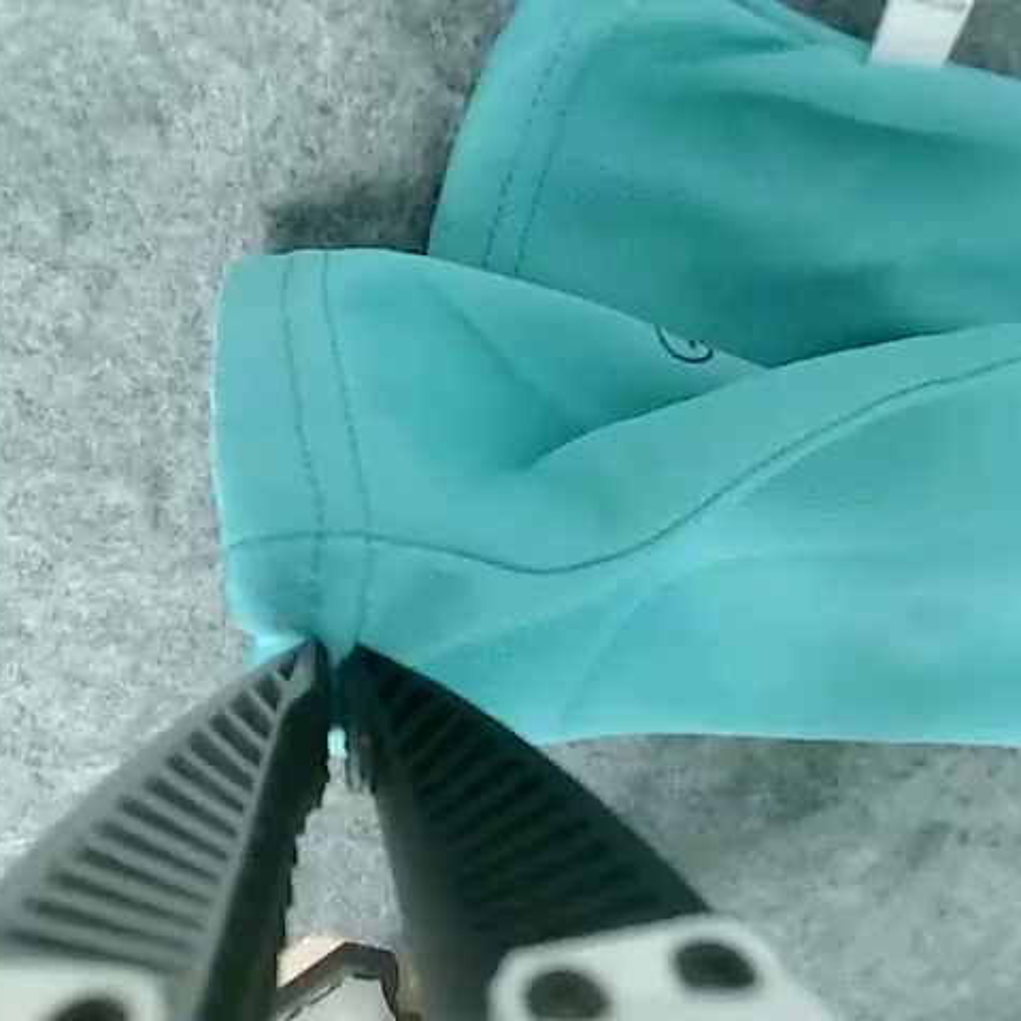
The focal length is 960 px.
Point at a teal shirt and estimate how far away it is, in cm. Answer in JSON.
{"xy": [707, 441], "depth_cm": 15.1}
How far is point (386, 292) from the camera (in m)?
0.150
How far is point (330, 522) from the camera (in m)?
0.136
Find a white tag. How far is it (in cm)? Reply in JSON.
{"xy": [919, 30], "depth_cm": 15.4}
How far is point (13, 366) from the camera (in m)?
0.178
